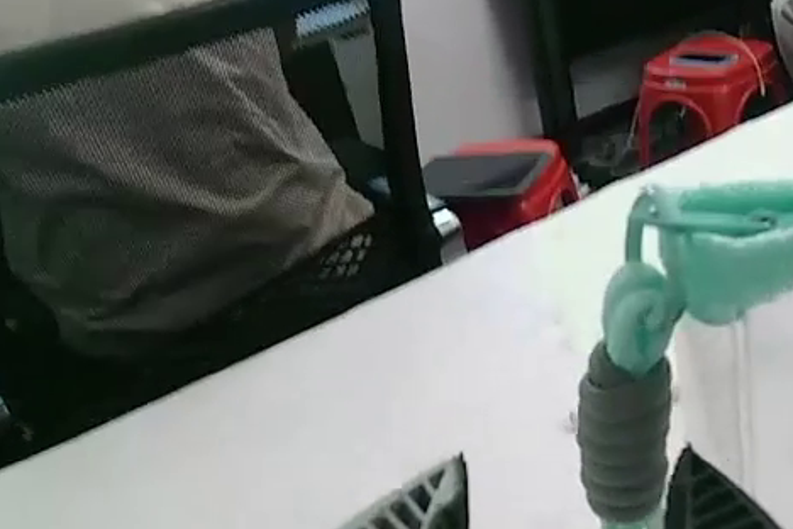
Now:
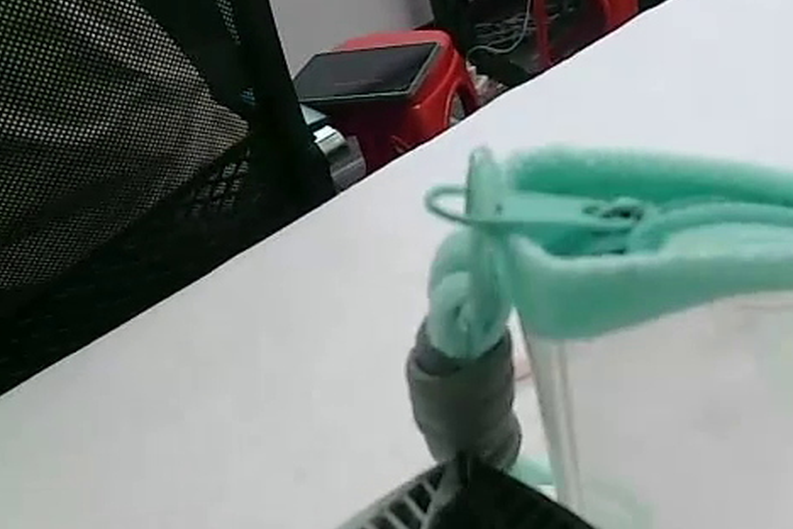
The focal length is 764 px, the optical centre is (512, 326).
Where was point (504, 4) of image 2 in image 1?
[609, 124]
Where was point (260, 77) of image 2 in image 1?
[395, 164]
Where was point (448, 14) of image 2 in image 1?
[557, 130]
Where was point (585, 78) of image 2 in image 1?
[684, 181]
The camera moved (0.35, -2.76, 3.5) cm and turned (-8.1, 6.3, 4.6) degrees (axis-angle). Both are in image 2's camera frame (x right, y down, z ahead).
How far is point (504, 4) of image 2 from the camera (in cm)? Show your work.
Match in image 1: (609, 124)
Lens distortion: small
Without the rotation = (609, 124) rotated by (8.1, -6.3, -4.6) degrees = (505, 1)
Shift in y = 1 - 4 = -3 px, too small to triangulate
Depth by eye: about 224.1 cm
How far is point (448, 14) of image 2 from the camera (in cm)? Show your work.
Match in image 1: (557, 130)
Lens distortion: small
Without the rotation = (557, 130) rotated by (8.1, -6.3, -4.6) degrees = (452, 10)
Shift in x = 452 - 448 = 4 px, too small to triangulate
Depth by eye: about 216.6 cm
